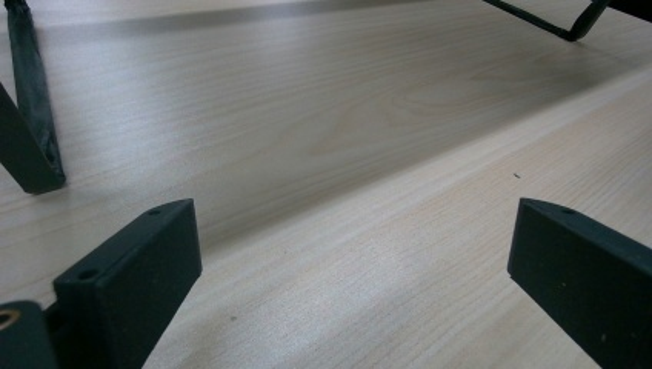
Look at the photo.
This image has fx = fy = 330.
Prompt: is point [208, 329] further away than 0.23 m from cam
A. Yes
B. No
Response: B.

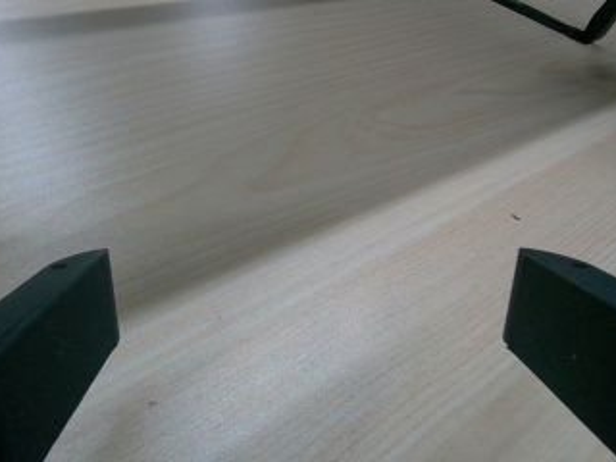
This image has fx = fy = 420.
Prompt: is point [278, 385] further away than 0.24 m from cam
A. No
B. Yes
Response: A.

